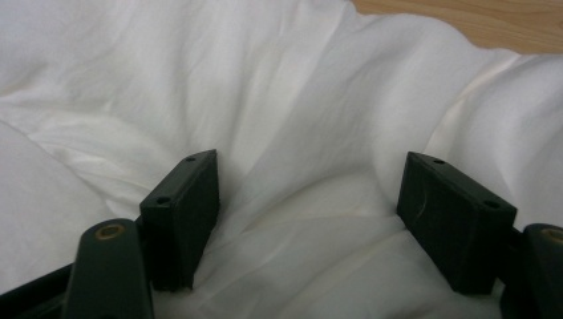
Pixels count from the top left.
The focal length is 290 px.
* **which farther the point at column 549, row 80 vs the point at column 537, row 247:** The point at column 549, row 80
* **distance camera to the point at column 453, row 92:** 11.9 cm
* **camera range to the point at column 210, row 170:** 9.5 cm
* **the point at column 266, row 243 depth:** 9.5 cm
